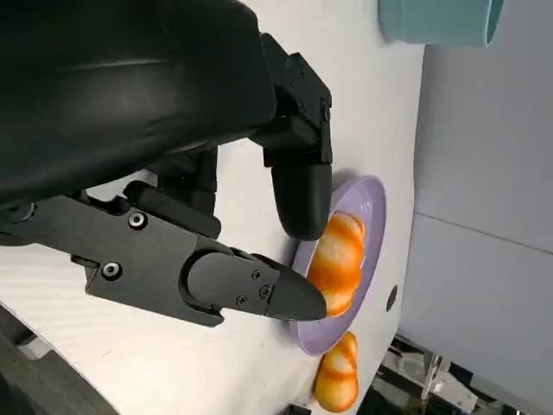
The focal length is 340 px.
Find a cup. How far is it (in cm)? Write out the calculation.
Position in the image: (436, 19)
Endpoints: (378, 23), (498, 23)
Span in the image = 498 - 378 = 120 px
True span: about 10.6 cm
Depth = focal length * true span / span in the image = 340 * 10.6 / 120 = 30.0 cm
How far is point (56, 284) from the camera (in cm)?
14.8
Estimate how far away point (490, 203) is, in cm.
53.1
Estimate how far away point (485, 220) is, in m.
0.551
